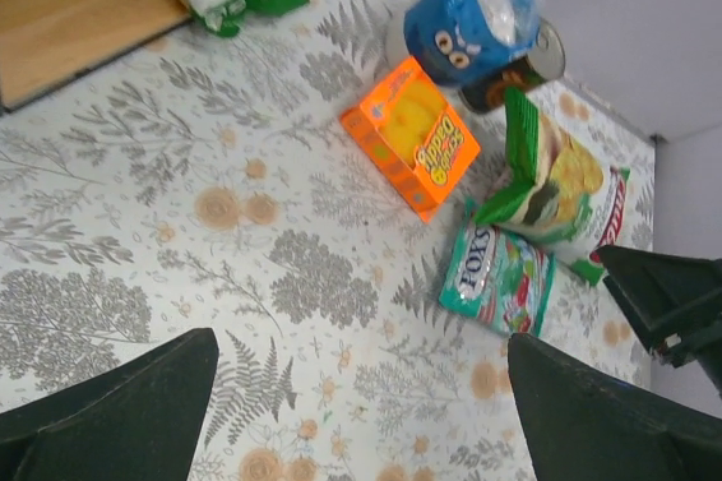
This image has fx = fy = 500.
With the gripper as reference, the orange pack sits to the right.
In the gripper's forward direction, the gap from the tips to the orange pack measures 38.7 cm.
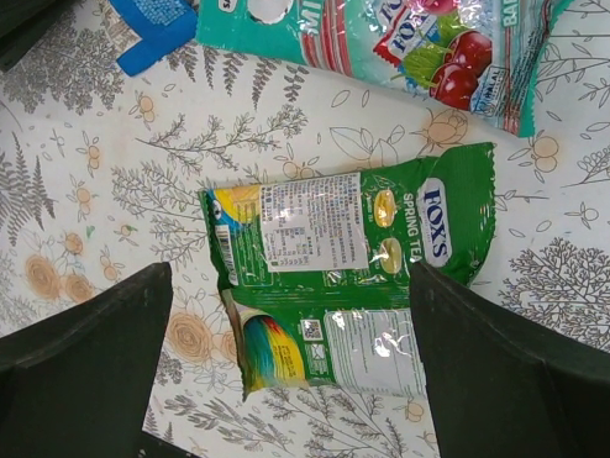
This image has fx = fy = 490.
With the gripper as reference, the green candy bag at (313, 256) sits to the right.
In the gripper's forward direction, the gap from the tips to the teal candy bag at (425, 3) measures 11.3 cm.
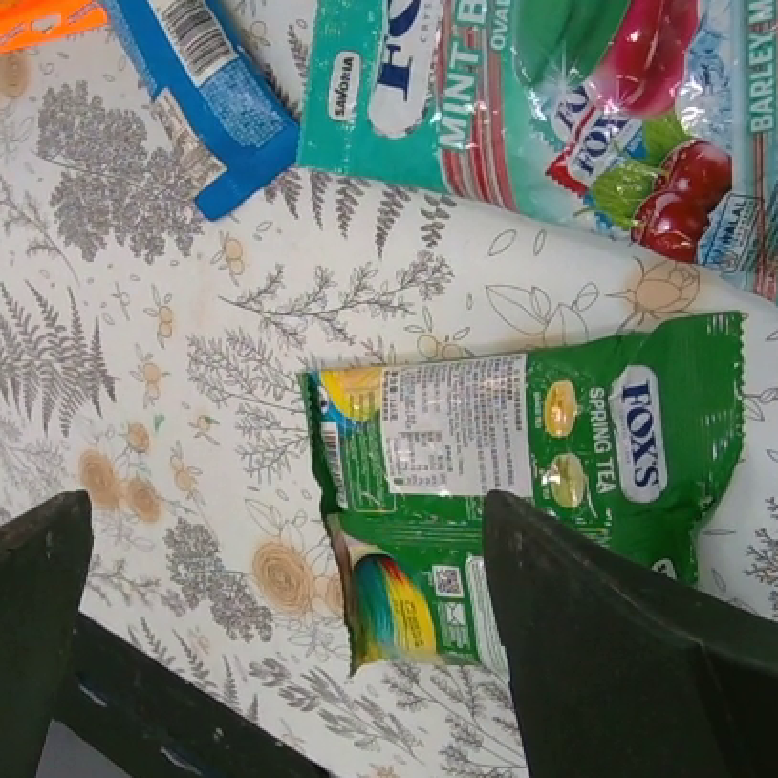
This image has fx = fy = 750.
With the gripper as reference, the green candy bag at (616, 431) sits to the right.
In the gripper's forward direction, the gap from the tips to the green candy bag at (616, 431) measures 6.5 cm.
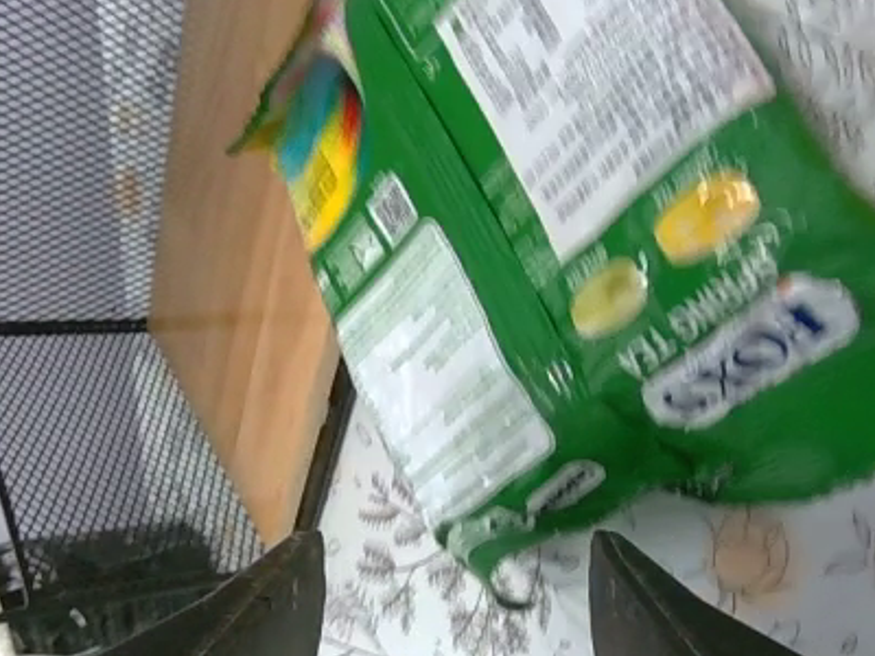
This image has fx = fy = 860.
With the gripper as reference, the green bag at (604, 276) sits to the right.
In the gripper's forward direction, the gap from the tips to the green bag measures 4.4 cm.
